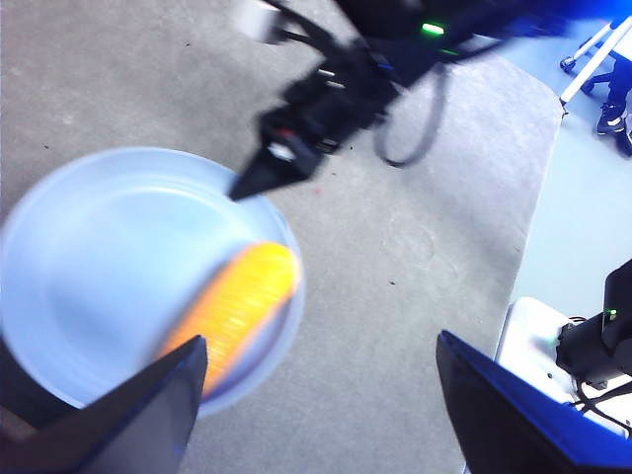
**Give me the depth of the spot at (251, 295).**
37.3 centimetres

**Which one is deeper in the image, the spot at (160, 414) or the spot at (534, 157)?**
the spot at (534, 157)

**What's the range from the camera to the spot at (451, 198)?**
57.6 centimetres

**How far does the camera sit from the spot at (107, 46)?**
54.5 centimetres

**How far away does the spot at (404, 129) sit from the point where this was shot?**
62.1 centimetres

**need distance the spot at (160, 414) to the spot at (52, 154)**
44.0 centimetres

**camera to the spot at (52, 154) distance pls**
44.7 centimetres

